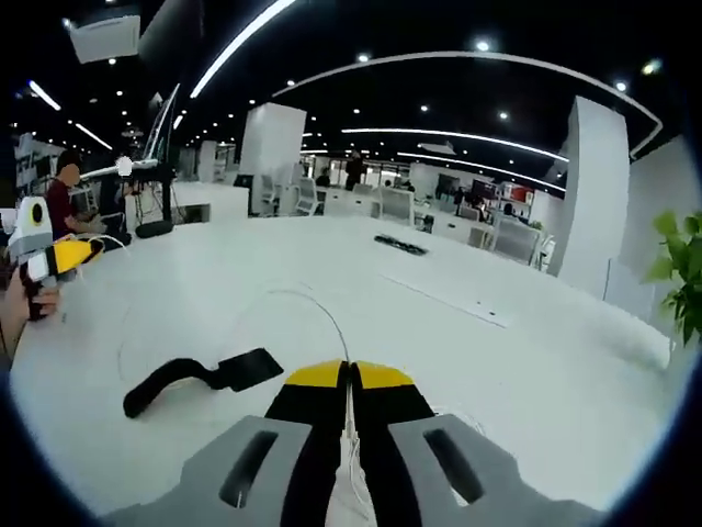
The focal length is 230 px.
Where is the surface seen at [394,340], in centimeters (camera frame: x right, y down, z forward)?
(4.7, 8.1, 22.8)

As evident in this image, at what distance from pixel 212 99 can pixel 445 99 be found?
15.937 feet

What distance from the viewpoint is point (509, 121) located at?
275.1 centimetres

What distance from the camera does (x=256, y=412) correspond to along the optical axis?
12.4 cm

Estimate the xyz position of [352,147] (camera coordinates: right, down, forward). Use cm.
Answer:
(8.6, -280.6, 518.0)

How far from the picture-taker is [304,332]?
22.2 cm

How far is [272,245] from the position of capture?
48.3 cm

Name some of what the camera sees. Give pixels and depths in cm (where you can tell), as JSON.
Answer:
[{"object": "white earphone cable", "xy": [330, 314]}, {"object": "white desktop", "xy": [461, 329], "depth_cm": 25.8}]

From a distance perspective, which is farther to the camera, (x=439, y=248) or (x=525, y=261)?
(x=525, y=261)

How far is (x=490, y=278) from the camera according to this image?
1.571ft

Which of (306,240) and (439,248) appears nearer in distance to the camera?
(306,240)

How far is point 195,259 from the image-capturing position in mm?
342

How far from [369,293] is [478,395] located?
0.21m

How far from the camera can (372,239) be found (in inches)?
26.06

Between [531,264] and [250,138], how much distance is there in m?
5.21

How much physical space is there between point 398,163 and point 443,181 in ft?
3.82

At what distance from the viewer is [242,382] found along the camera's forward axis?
5.68 inches

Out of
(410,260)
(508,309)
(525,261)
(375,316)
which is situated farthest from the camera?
(525,261)
